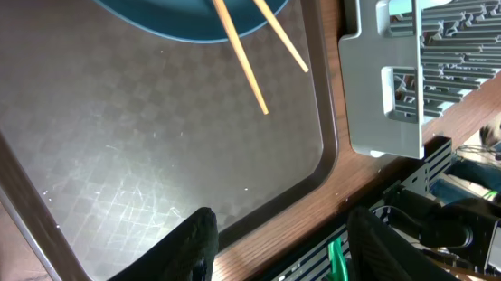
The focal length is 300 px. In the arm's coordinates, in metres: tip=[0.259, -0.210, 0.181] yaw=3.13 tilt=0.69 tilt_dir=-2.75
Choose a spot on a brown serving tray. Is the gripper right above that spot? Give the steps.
Brown serving tray: at (136, 140)
Going straight down, the gripper lands at: (141, 121)
Offset right in the image ≈ -0.006 m
Offset up in the image ≈ -0.015 m
Image right, in the arm's axes = (cos(yaw), sin(yaw)) = (cos(3.13), sin(3.13)) = (-1.000, 0.012)
Image up, in the arm's axes = (-sin(yaw), cos(yaw)) = (-0.012, -1.000)
Move = offset right * image right + offset up * image up = -0.006 * (-1.000, 0.012) + (-0.015) * (-0.012, -1.000) = (0.006, 0.015) m
New position = tip + move = (0.259, -0.210) + (0.006, 0.015) = (0.265, -0.195) m
Distance to move = sqrt(0.006^2 + 0.015^2) = 0.016 m
Lined up (within 0.02 m)? 0.016 < 0.02, so yes
